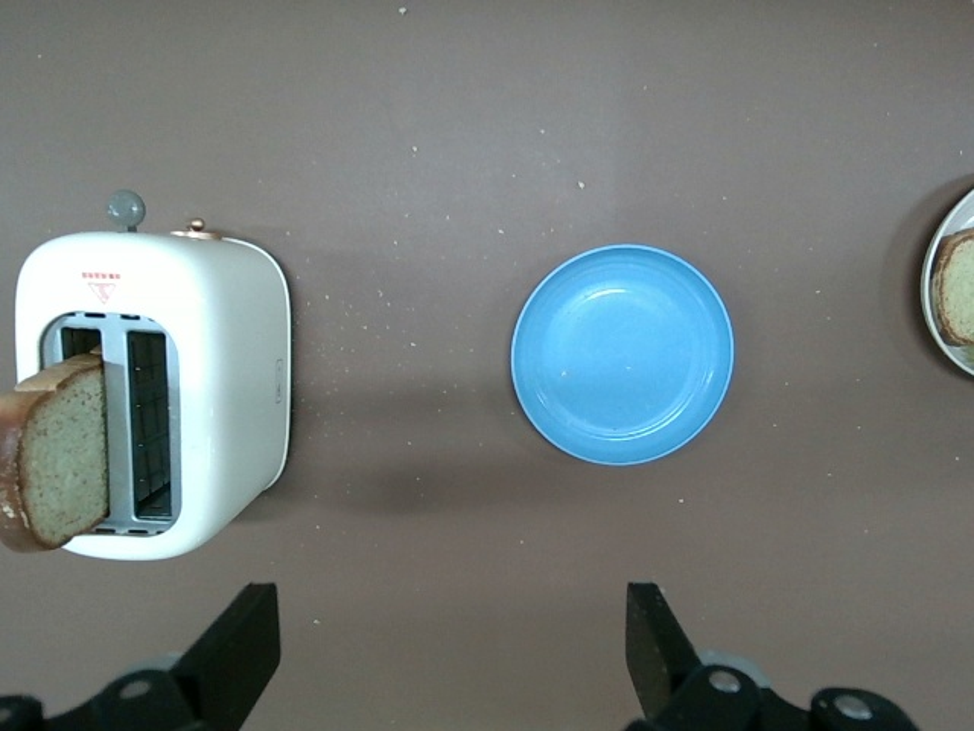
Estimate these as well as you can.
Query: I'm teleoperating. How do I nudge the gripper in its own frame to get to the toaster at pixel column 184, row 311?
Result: left by 18.6 cm; up by 8.2 cm; forward by 21.7 cm
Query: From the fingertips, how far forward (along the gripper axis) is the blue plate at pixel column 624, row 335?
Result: 38.0 cm
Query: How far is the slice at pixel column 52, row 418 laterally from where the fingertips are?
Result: left by 24.4 cm
